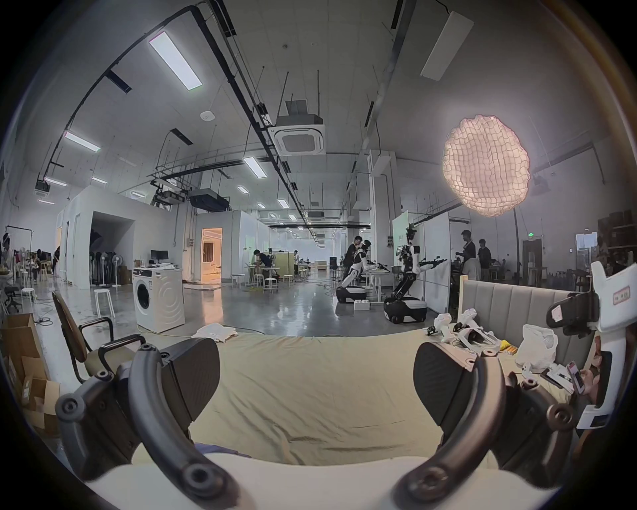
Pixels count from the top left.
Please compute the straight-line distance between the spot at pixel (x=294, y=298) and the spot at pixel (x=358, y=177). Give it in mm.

~5482 mm

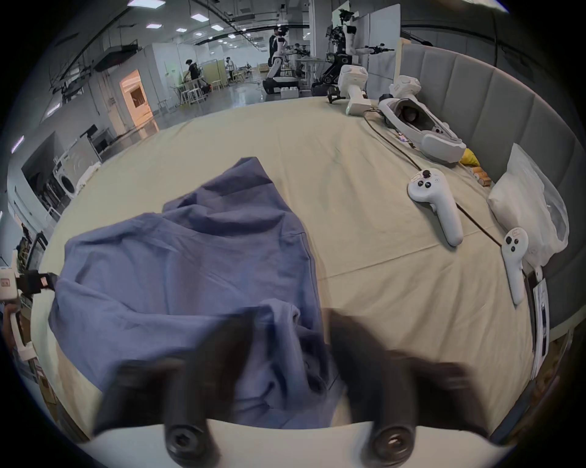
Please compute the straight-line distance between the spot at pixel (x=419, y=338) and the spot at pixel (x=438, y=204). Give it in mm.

~184 mm

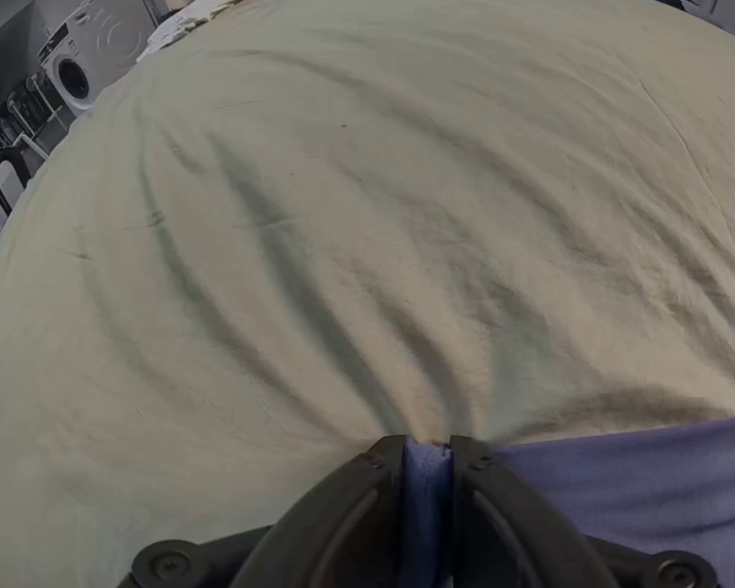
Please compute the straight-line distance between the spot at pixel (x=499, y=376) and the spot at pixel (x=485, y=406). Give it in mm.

~11 mm

